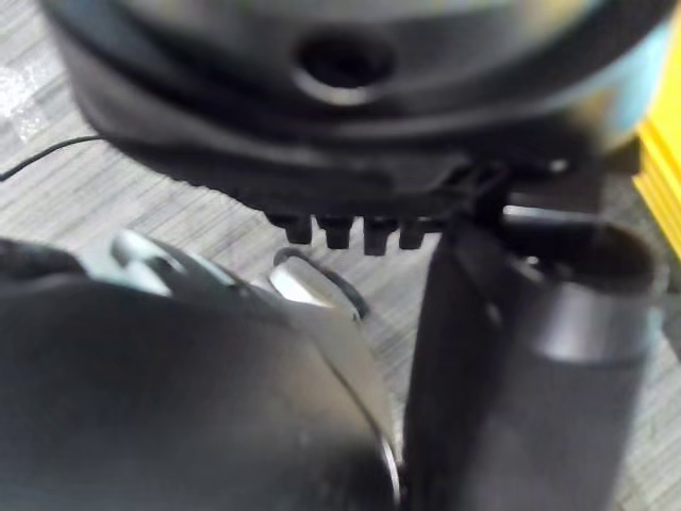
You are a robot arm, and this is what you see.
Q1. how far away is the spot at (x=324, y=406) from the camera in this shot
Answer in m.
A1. ~0.062 metres

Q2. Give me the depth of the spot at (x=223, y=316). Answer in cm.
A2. ~6.0 centimetres

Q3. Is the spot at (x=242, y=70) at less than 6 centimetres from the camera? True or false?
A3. true

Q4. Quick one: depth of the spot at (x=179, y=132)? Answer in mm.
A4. ~44 millimetres

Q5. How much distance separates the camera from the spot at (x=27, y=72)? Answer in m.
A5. ~0.570 metres

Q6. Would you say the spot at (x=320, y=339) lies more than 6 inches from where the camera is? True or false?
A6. false

